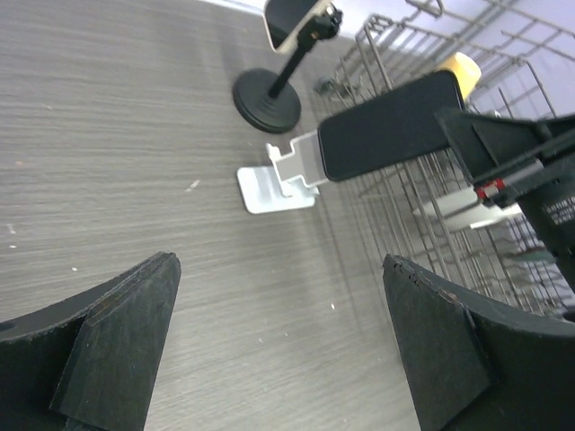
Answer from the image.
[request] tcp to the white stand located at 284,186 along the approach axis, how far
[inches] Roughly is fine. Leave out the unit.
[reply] 9
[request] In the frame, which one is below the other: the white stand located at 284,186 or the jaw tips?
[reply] the jaw tips
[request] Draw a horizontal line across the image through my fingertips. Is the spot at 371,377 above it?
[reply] no
